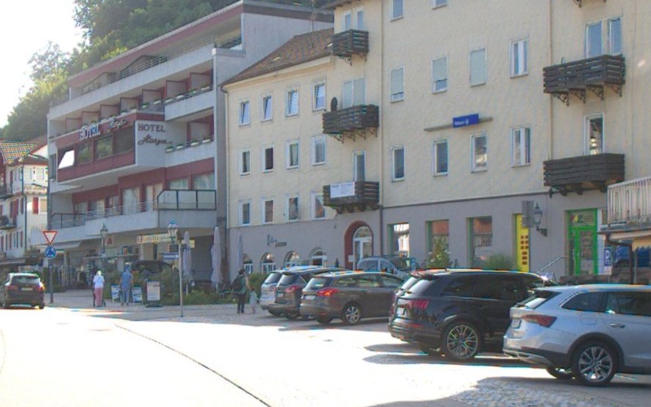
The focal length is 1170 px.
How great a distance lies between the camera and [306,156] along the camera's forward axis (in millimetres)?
64643

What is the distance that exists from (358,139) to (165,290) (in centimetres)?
1328

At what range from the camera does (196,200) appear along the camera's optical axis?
7178 centimetres

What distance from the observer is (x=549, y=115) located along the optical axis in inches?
1996

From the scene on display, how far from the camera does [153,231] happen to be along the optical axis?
76496 mm

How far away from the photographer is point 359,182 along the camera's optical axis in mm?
59080

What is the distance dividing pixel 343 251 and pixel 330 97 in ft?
26.0

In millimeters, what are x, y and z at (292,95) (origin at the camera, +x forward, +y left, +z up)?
(66434, 1925, 5793)

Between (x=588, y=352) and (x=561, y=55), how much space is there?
1349 inches

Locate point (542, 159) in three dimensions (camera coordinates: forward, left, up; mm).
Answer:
(50940, -9206, 1756)

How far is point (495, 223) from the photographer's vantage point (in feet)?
174

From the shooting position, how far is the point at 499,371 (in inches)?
774

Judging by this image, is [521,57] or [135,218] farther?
[135,218]

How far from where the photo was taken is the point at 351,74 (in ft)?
202

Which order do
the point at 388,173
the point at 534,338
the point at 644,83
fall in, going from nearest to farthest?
the point at 534,338
the point at 644,83
the point at 388,173

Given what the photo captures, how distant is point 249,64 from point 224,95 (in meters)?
2.71

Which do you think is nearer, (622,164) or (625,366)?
(625,366)

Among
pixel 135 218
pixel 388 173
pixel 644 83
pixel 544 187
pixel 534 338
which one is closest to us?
pixel 534 338

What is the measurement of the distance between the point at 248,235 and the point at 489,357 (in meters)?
45.4

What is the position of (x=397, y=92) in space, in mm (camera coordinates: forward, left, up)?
(58747, -3504, 5169)

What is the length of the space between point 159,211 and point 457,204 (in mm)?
22326

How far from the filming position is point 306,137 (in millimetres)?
64706

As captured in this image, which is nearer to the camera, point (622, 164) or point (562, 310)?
point (562, 310)
